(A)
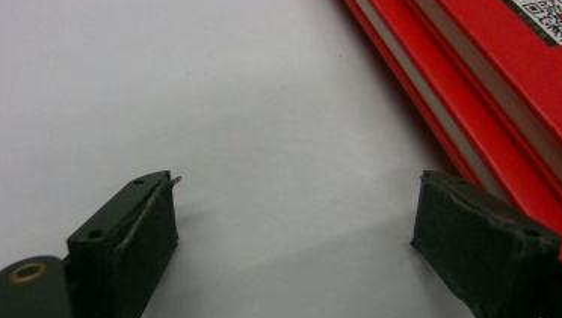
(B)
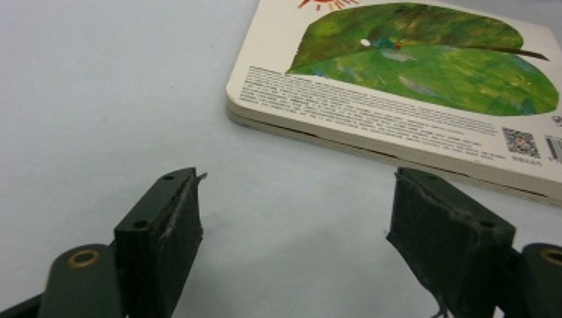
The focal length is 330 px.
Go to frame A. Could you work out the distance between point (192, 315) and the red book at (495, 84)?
115 mm
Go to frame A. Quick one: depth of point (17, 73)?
131 mm
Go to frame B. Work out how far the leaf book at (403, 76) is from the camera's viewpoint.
164 mm
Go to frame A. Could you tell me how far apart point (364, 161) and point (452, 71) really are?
42 mm
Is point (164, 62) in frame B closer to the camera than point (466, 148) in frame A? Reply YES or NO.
NO
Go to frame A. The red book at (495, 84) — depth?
102 mm
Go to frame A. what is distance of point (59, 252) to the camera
98 mm
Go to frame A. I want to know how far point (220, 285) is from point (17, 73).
121 mm
